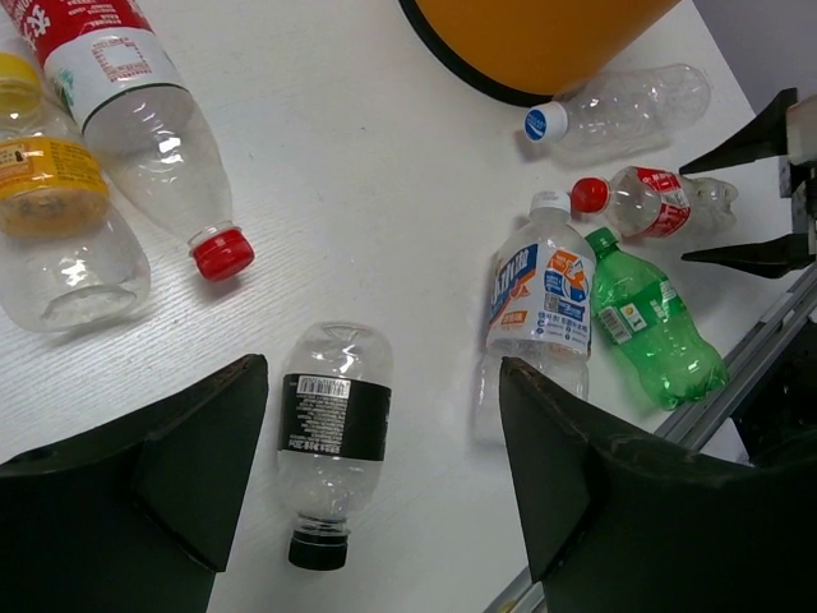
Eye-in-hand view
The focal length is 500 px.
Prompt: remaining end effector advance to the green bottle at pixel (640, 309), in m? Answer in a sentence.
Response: Measured along the approach axis, the fingertips are short of the green bottle at pixel (640, 309) by 0.175 meters.

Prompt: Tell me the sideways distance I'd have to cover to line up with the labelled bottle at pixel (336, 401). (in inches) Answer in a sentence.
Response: Measured left/right from the fingertips, the labelled bottle at pixel (336, 401) sits 1.1 inches left.

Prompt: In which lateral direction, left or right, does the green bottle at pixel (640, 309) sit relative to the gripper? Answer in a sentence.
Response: Aligning the TCP with the green bottle at pixel (640, 309) requires a shift to the right.

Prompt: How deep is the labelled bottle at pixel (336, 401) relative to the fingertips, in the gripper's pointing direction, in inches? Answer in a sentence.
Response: Measured along the approach axis, the fingertips are short of the labelled bottle at pixel (336, 401) by 2.1 inches.

